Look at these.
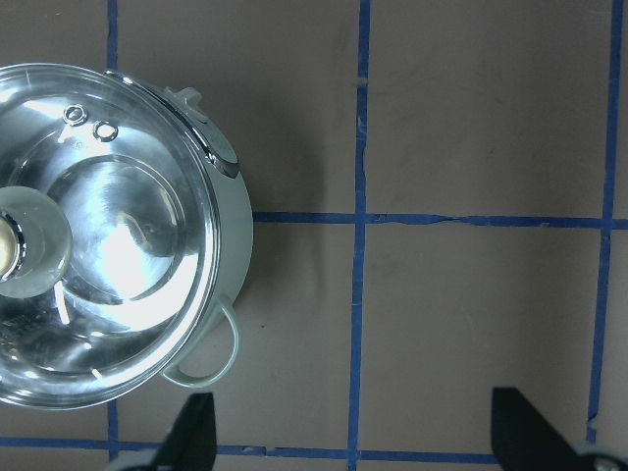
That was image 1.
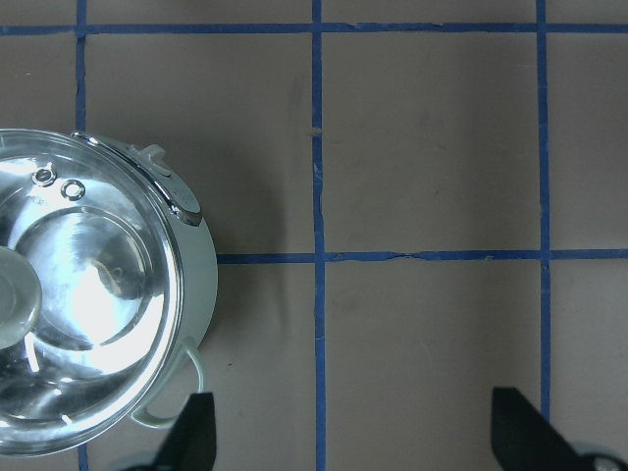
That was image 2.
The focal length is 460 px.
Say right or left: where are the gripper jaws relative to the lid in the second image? Right
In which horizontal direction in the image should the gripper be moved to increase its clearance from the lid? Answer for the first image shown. Right
